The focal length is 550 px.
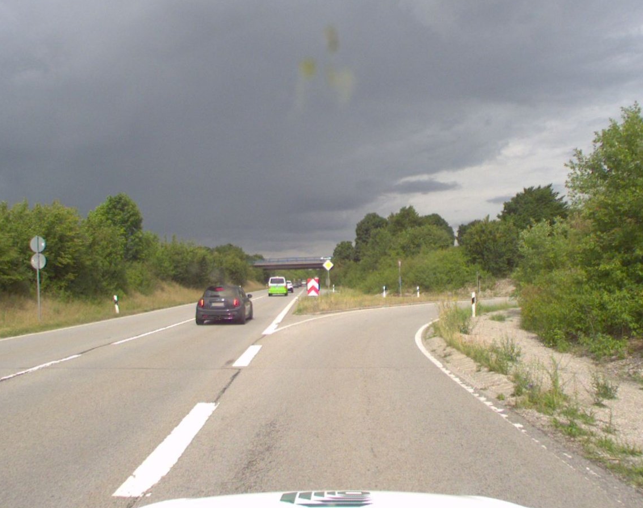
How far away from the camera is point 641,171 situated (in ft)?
38.9

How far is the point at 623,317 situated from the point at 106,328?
49.4ft

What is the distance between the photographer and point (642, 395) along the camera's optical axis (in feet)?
26.0

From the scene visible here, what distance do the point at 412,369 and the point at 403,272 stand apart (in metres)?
42.8

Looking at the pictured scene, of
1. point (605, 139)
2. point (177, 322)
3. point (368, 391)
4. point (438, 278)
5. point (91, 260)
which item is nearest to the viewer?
point (368, 391)

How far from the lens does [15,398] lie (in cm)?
729

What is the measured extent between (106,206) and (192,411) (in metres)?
41.8

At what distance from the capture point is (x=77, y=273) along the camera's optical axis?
103ft

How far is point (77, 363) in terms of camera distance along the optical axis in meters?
10.2

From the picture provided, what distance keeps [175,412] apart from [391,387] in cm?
294

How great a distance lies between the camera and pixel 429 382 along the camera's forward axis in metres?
7.87

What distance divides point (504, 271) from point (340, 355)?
4029 cm

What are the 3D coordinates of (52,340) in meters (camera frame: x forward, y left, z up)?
(14.58, 7.21, -2.31)

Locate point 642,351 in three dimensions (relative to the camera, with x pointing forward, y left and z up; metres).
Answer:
(10.41, -6.08, -1.85)

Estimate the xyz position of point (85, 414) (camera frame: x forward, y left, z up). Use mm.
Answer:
(6266, 2738, -1835)

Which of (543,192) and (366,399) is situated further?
(543,192)

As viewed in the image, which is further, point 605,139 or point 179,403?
point 605,139

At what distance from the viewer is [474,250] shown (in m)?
49.1

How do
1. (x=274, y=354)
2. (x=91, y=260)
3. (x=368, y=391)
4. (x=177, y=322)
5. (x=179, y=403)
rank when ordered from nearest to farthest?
(x=179, y=403), (x=368, y=391), (x=274, y=354), (x=177, y=322), (x=91, y=260)

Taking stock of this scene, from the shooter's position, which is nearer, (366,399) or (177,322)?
(366,399)

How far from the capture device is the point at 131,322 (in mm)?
20789

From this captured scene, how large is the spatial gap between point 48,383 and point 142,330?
9.63 meters

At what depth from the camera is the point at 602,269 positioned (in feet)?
42.1
